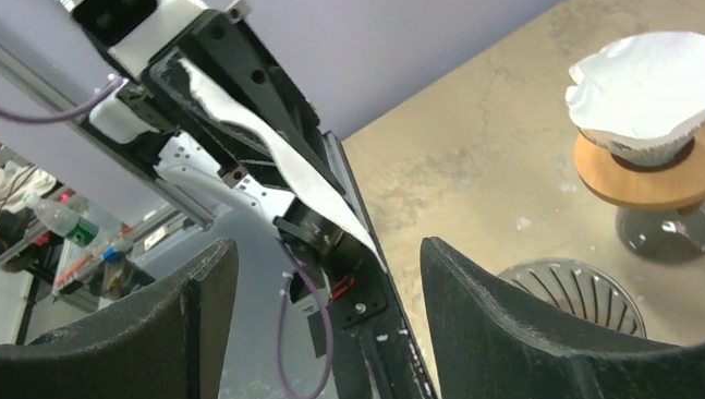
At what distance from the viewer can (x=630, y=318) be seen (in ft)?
0.977

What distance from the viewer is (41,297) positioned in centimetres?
276.9

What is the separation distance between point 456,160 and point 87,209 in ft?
3.112

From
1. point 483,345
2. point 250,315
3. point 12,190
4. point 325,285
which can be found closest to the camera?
point 483,345

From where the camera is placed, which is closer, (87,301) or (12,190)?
(87,301)

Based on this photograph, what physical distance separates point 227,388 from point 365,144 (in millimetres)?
447

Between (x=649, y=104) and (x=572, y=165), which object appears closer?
(x=649, y=104)

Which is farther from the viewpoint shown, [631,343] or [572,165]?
[572,165]

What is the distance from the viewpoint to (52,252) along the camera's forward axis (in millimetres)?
1459

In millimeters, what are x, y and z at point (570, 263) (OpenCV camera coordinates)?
(149, 44, 330)

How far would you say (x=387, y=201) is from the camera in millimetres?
727

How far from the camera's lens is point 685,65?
13.75 inches

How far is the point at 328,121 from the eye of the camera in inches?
34.30

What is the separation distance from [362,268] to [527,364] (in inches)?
23.33

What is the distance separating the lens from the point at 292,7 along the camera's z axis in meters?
0.716

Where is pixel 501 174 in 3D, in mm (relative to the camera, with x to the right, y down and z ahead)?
(201, -33, 647)

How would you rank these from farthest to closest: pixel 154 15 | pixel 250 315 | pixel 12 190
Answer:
pixel 12 190, pixel 250 315, pixel 154 15

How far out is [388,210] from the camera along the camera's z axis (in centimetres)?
71.4

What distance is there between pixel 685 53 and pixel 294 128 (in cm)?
30.1

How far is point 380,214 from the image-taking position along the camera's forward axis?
72.2 centimetres

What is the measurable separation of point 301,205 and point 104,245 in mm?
727

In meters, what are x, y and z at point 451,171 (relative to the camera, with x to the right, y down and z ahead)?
(0.143, -0.040, 0.695)

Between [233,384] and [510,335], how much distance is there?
0.664m
